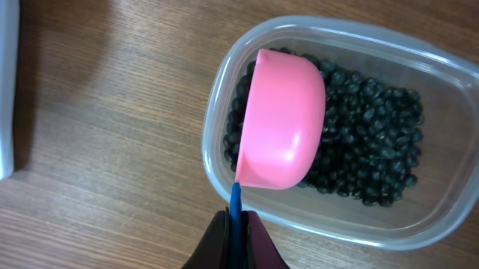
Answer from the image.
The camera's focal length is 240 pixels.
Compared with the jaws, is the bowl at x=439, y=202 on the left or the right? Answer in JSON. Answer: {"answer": "right"}
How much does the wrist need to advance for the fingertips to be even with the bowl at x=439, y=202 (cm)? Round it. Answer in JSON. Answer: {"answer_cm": 10}
